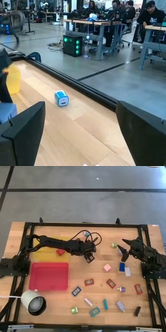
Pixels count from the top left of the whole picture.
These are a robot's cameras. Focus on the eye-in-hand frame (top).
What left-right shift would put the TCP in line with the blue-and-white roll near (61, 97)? Left 2.9 cm.
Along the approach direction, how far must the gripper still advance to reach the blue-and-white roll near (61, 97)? Approximately 24.7 cm.
